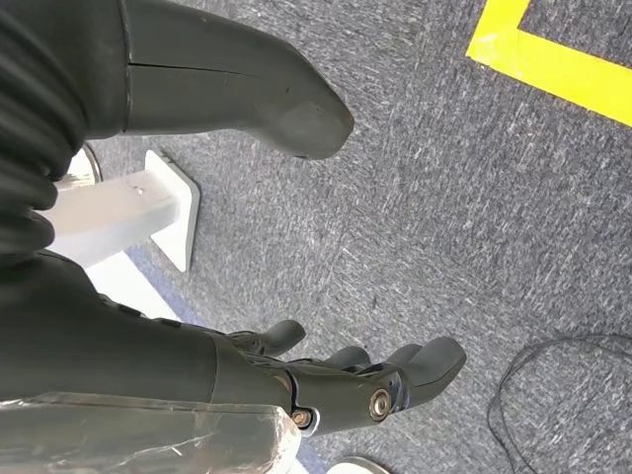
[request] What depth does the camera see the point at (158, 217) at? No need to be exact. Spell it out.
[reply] One thousand one hundred seventy-six millimetres
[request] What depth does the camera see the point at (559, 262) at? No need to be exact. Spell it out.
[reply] Five hundred sixty-nine millimetres
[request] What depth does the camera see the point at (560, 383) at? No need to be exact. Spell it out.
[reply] Six hundred four millimetres
